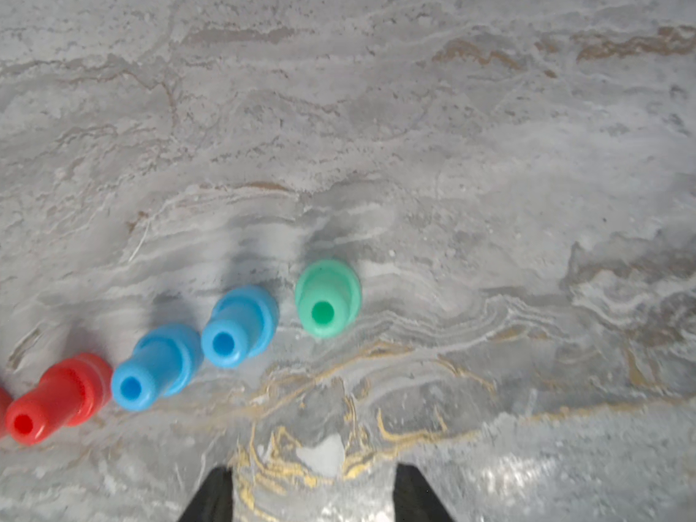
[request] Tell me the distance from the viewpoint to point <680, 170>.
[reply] 16.8 cm
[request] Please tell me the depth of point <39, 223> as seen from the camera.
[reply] 17.4 cm
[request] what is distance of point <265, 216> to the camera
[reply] 17.2 cm
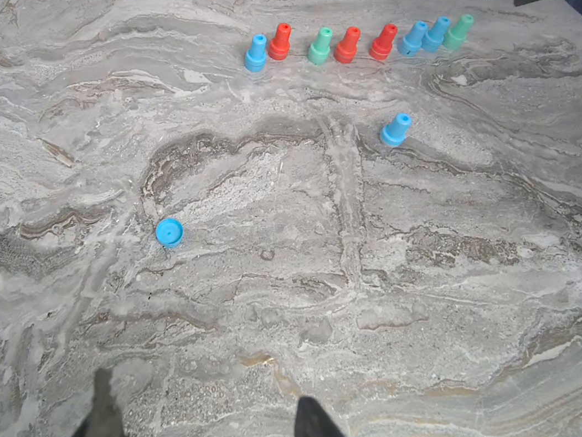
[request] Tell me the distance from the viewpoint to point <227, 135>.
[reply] 41.9 cm
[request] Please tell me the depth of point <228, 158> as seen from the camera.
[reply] 40.5 cm
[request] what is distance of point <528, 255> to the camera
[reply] 44.4 cm
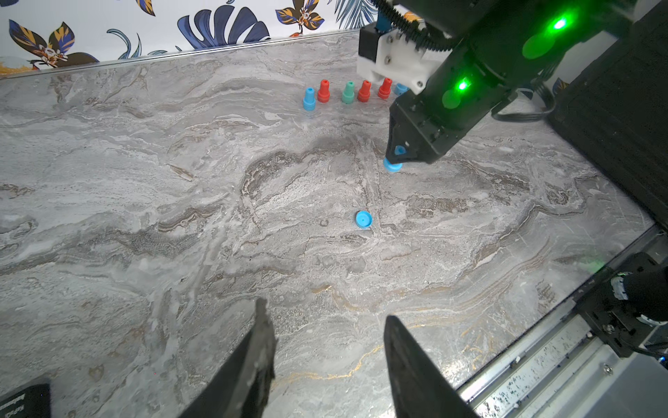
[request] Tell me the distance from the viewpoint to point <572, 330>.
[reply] 33.2 cm
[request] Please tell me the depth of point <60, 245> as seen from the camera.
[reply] 30.4 cm
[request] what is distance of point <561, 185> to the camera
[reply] 46.4 cm
